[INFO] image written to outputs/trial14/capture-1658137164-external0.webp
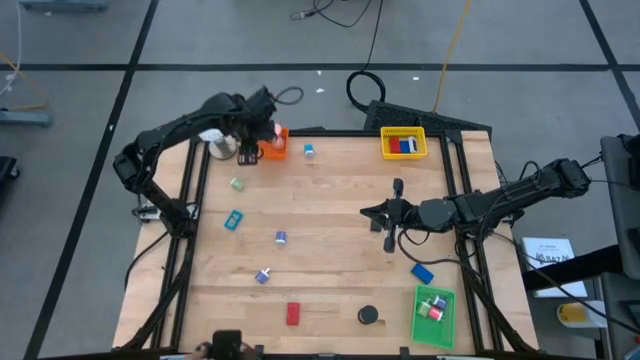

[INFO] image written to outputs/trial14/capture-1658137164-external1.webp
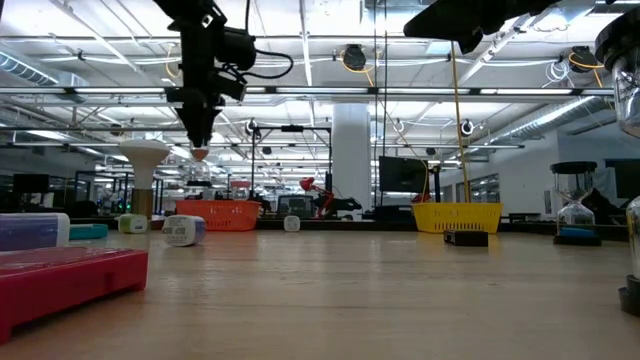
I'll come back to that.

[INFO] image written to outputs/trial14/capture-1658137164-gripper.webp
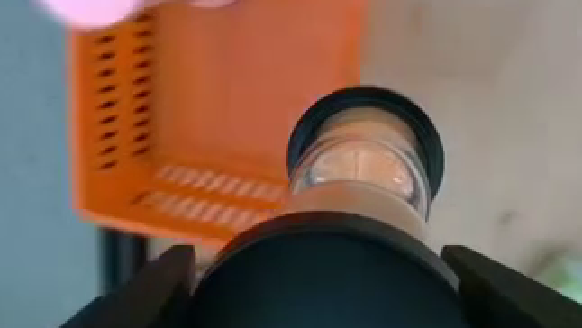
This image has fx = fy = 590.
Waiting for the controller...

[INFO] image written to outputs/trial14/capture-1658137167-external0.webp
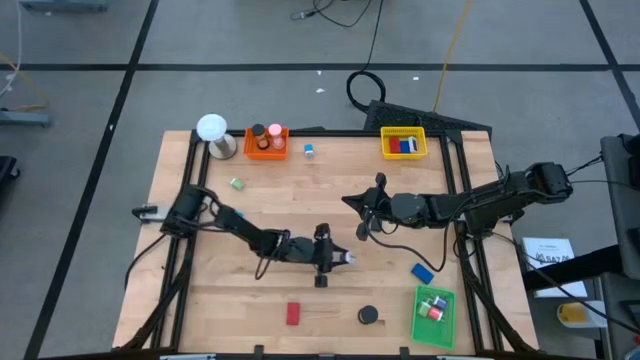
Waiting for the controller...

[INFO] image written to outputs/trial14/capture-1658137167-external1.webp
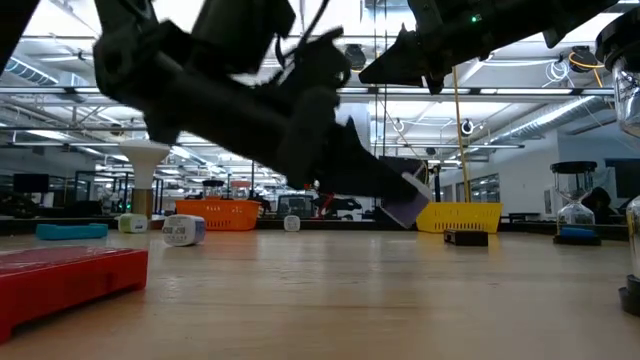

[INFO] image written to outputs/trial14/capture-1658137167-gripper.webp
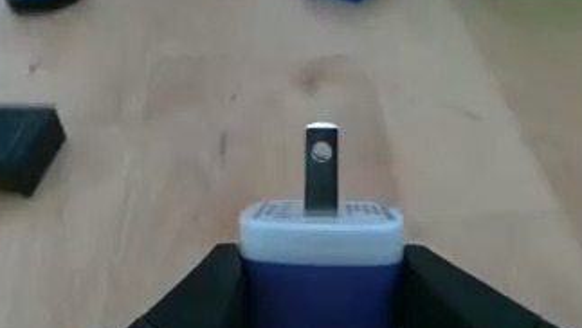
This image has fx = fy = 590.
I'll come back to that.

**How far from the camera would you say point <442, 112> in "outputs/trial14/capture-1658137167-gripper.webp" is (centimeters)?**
22.4cm

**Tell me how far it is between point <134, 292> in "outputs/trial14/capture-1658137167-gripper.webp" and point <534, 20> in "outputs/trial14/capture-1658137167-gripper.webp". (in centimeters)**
21.0cm

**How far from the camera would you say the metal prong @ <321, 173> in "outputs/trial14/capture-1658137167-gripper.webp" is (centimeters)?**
10.5cm

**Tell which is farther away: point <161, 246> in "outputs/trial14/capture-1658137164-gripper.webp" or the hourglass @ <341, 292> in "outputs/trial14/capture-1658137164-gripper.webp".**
point <161, 246> in "outputs/trial14/capture-1658137164-gripper.webp"

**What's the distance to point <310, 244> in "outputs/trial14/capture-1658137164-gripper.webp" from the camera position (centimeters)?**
8.0cm

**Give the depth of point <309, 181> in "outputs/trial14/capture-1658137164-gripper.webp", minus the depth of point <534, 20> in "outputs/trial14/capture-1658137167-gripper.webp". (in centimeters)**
-15.5cm

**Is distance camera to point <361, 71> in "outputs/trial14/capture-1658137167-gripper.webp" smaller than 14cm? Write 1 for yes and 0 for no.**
0

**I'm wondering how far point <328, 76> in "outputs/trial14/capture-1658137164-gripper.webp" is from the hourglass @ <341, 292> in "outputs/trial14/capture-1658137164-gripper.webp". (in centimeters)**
17.8cm

